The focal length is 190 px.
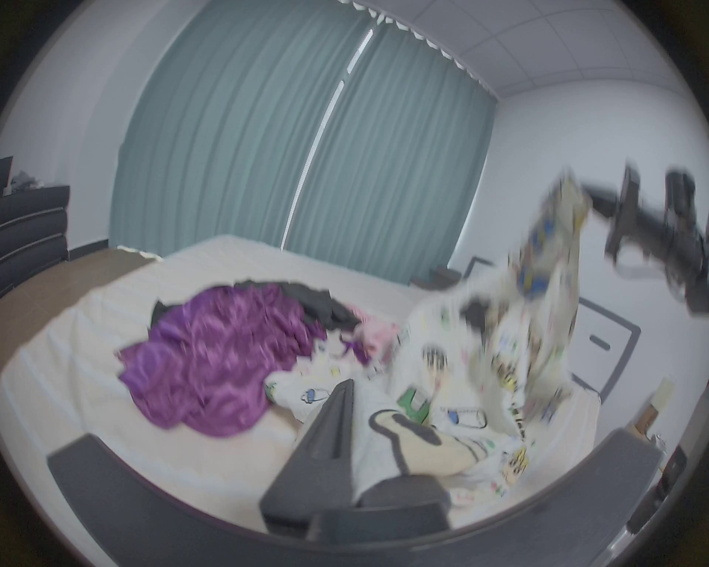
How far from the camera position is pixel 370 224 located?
1575 millimetres

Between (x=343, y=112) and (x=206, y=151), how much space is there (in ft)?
3.555

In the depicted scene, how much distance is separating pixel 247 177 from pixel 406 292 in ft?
4.633

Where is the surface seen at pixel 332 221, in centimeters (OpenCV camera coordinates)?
(-16.7, -49.2, 147.5)

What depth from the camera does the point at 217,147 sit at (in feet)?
3.431

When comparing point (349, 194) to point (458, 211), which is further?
point (458, 211)

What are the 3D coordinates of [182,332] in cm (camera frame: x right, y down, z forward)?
(-23.9, 6.8, 20.7)

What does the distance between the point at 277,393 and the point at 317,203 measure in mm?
1414

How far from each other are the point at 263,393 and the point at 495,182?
2.289 metres

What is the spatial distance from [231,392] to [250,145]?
1595 millimetres

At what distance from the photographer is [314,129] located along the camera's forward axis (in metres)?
1.177

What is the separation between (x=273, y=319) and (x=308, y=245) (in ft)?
4.094

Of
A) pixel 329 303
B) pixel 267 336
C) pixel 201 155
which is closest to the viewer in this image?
pixel 267 336

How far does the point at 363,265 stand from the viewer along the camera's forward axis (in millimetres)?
1688

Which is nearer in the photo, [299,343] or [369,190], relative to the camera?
[299,343]

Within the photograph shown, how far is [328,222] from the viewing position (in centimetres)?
147.2

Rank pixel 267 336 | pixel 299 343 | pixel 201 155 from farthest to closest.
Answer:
1. pixel 201 155
2. pixel 299 343
3. pixel 267 336

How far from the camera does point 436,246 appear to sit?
1.856 m

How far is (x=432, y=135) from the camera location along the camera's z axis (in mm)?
1400

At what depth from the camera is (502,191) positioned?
1.409 meters

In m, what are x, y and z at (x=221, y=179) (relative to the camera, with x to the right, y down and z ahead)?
(-0.983, -0.777, 1.147)

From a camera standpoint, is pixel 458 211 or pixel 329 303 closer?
pixel 329 303

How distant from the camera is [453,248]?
1.913 metres
